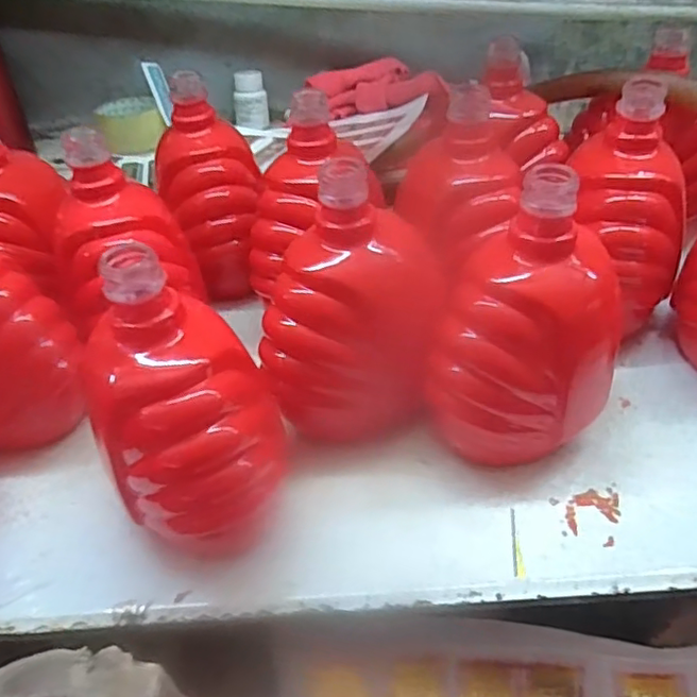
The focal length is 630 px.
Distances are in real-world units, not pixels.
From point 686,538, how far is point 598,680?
122 millimetres

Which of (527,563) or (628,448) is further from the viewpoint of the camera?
(628,448)

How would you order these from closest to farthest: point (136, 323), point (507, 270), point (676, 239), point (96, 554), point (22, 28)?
point (136, 323) < point (507, 270) < point (96, 554) < point (676, 239) < point (22, 28)

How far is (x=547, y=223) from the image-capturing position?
12.00 inches

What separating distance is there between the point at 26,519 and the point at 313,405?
18.7 centimetres

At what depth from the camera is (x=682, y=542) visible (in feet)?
1.086

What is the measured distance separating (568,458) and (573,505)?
0.105 ft

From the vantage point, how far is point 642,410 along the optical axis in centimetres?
39.7

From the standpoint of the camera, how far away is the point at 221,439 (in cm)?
29.3

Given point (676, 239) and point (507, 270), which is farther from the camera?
point (676, 239)

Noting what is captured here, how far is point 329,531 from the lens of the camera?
0.350 m

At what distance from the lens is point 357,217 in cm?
32.9

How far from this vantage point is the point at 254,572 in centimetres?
33.7

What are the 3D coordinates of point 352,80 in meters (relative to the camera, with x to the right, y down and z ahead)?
(0.004, -0.312, 0.728)

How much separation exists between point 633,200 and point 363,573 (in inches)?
10.90

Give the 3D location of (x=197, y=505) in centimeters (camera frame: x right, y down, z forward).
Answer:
(-7.3, 7.6, 30.2)

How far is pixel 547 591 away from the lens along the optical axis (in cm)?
31.7

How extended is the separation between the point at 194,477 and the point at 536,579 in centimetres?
18.0

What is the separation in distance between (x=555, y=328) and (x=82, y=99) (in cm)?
67.8

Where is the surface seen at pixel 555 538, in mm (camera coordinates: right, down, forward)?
(111, 102, 337)

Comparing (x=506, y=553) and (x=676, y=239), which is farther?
(x=676, y=239)

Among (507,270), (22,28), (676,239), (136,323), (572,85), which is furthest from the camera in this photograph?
(22,28)

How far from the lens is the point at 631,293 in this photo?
1.308ft
